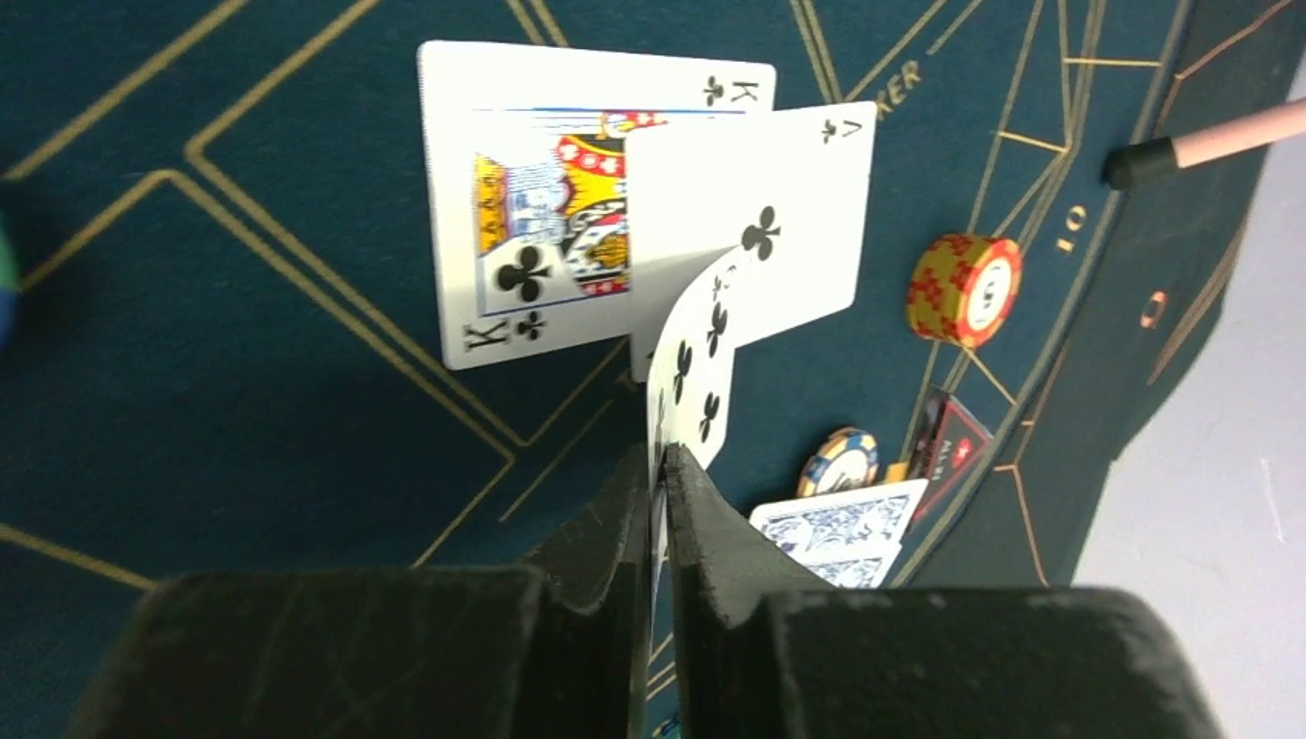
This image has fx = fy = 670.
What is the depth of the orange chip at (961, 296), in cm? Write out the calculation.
Actual span ≈ 3.8 cm
Edge pixels: (950, 342), (976, 236)
Span in the image = √((976 - 950)² + (342 - 236)²) = 109 px
Distance from the camera = focal length · actual span / span in the image = 670 · 3.8 / 109 = 23.4 cm
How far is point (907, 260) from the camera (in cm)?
23.4
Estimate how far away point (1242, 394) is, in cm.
49.3
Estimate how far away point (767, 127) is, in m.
0.171
